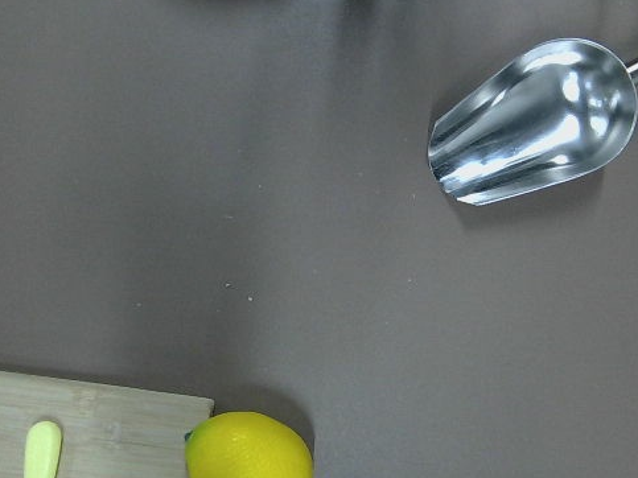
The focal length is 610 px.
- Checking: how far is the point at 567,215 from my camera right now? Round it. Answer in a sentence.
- The point at 567,215 sits 18 in from the camera.
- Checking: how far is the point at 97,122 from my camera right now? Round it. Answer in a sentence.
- The point at 97,122 sits 18 in from the camera.
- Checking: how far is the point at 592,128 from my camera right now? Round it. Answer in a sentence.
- The point at 592,128 sits 17 in from the camera.
